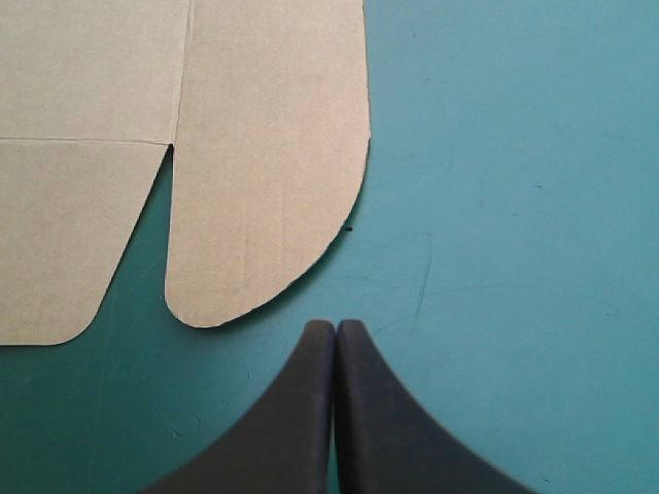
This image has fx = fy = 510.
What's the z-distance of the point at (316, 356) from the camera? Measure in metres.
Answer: Roughly 0.098m.
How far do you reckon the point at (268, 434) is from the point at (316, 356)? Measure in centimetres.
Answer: About 2.6cm, straight-line.
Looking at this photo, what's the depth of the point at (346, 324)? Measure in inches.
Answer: Estimated at 4.5in.
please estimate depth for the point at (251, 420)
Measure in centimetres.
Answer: That's 7.7cm.
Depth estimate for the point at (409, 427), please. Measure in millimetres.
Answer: Close to 76mm.
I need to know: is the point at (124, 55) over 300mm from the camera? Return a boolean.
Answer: False
